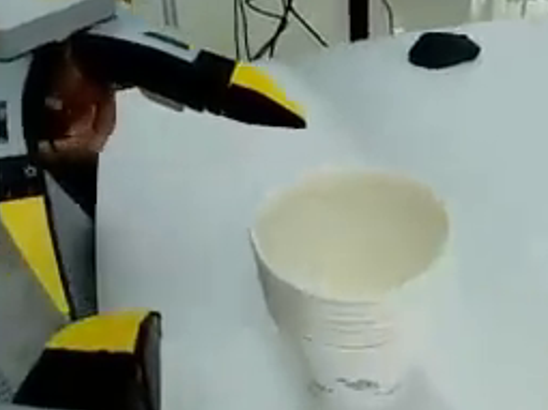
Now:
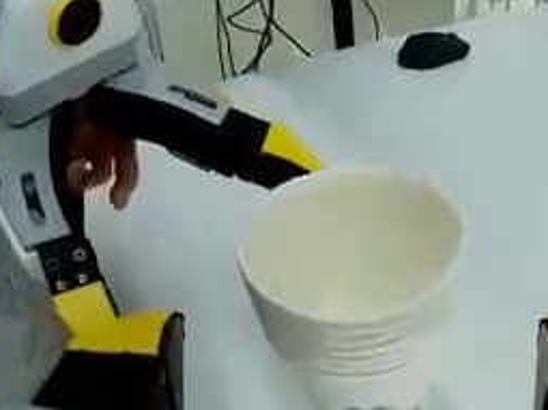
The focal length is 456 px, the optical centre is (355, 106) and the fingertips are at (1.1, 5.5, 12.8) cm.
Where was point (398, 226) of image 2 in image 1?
[394, 221]
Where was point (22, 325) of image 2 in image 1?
[17, 280]
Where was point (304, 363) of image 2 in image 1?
[296, 331]
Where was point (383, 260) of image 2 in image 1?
[379, 247]
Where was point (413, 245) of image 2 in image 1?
[406, 239]
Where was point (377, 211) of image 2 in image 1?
[376, 205]
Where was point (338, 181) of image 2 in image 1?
[344, 174]
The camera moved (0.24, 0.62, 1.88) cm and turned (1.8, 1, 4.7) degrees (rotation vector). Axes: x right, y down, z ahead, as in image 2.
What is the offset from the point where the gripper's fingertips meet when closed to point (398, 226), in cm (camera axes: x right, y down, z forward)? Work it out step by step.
Match in image 1: (394, 221)
Lens distortion: small
With the camera's turn undone = (394, 221) rotated by (-1.8, -1, -4.7) degrees = (396, 233)
Disparity in y = 233 - 226 = 7 px, too small to triangulate
Depth by eye ≈ 16.7 cm
Right of the camera = (x - centre x) * depth / focal length = (398 - 355) * 16.7 / 456 = 1.6 cm
Down from the camera = (y - centre y) * depth / focal length = (226 - 106) * 16.7 / 456 = 4.4 cm
From the fingertips = (right, down, depth) - fingertips = (1.6, 4.4, 16.7) - (1.1, 5.5, 12.8) = (0.5, -1.1, 3.9) cm
Between the fingers? no
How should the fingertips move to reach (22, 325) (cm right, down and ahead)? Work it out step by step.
Match in image 1: (17, 280)
Lens distortion: too large to triangulate
Depth by eye ≈ 19.7 cm
Right of the camera ≈ -20.2 cm
Down from the camera ≈ 13.3 cm
From the fingertips = (right, down, depth) - fingertips = (-20.2, 13.3, 19.7) - (1.1, 5.5, 12.8) = (-21.3, 7.8, 6.9) cm
Between the fingers? no
